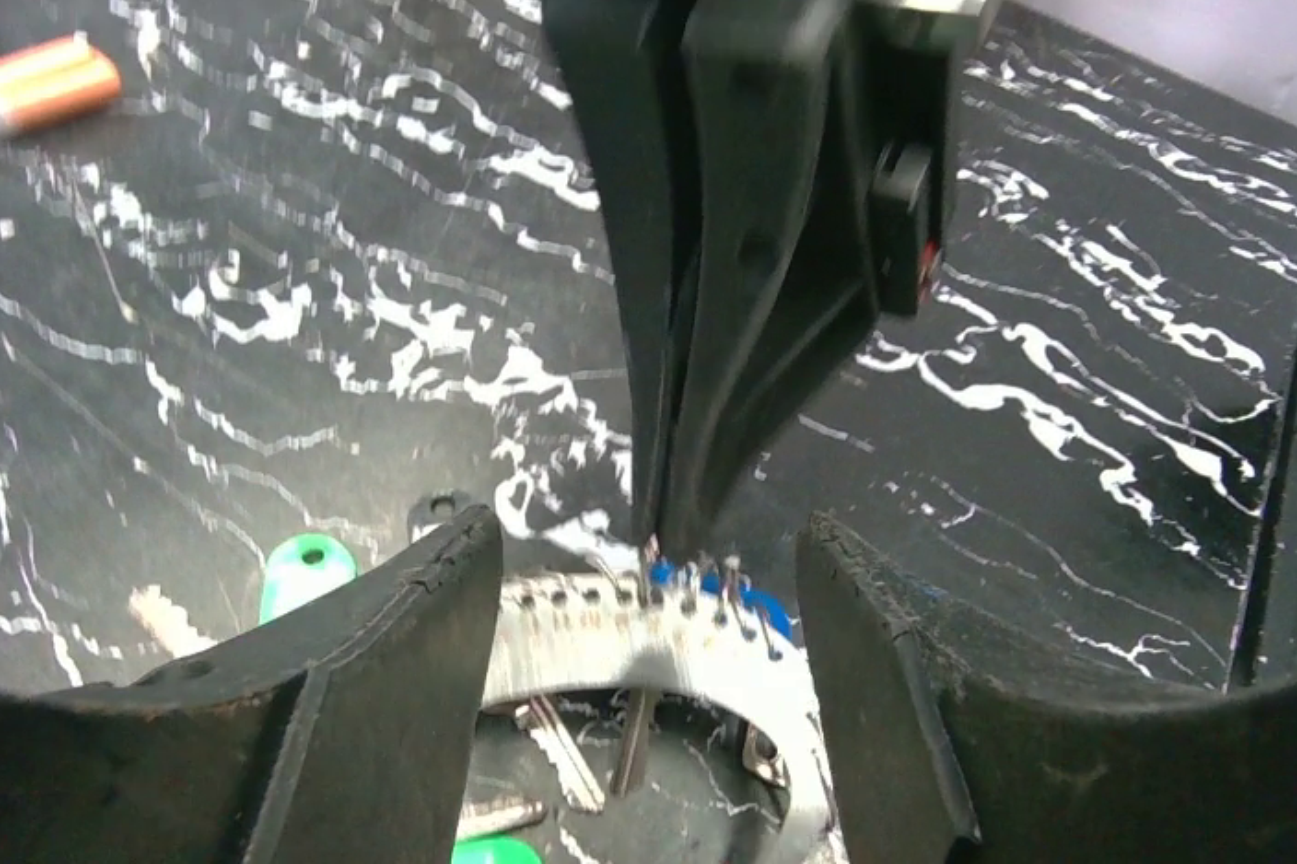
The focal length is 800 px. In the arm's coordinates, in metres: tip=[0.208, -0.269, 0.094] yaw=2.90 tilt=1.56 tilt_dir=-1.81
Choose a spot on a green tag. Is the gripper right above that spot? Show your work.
Green tag: at (308, 570)
Spot straight below the gripper: (612, 637)
Error right in the image ~ -0.080 m
Error up in the image ~ 0.024 m
Image right, in the arm's axes = (cos(yaw), sin(yaw)) = (cos(2.90), sin(2.90)) = (-0.971, 0.239)
Image up, in the arm's axes = (-sin(yaw), cos(yaw)) = (-0.239, -0.971)
Move = error right * image right + error up * image up = -0.080 * (-0.971, 0.239) + 0.024 * (-0.239, -0.971) = (0.072, -0.042) m
Goal = tip + move = (0.208, -0.269) + (0.072, -0.042) = (0.280, -0.311) m
Length of the move = sqrt(0.072**2 + (-0.042)**2) = 0.083 m
Lined up (within 0.02 m)? 0.083 >= 0.02, so no
